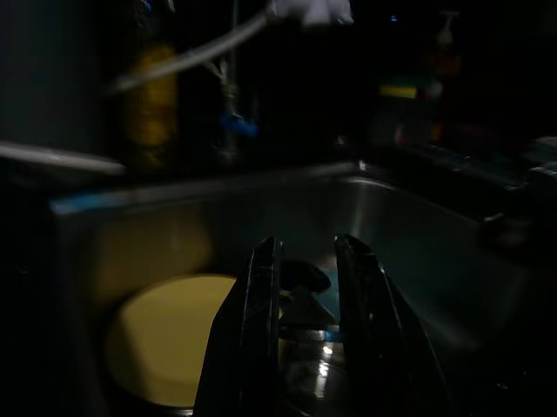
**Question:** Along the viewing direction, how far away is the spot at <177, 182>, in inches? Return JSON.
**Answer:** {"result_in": 18.9}

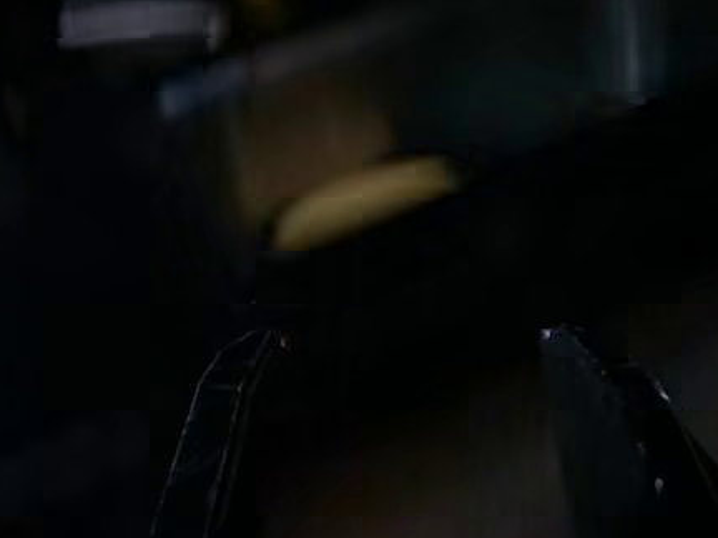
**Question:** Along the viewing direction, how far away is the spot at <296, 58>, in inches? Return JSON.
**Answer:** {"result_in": 23.4}

